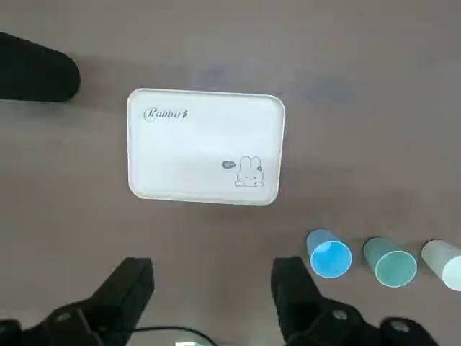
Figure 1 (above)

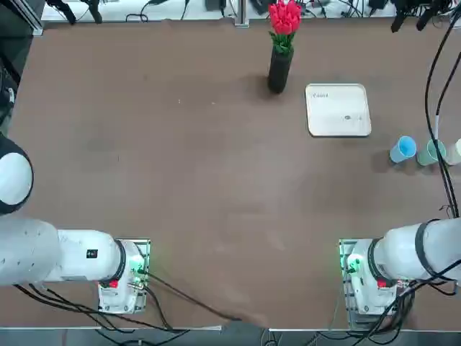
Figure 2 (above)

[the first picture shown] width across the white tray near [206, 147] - 31.1 centimetres
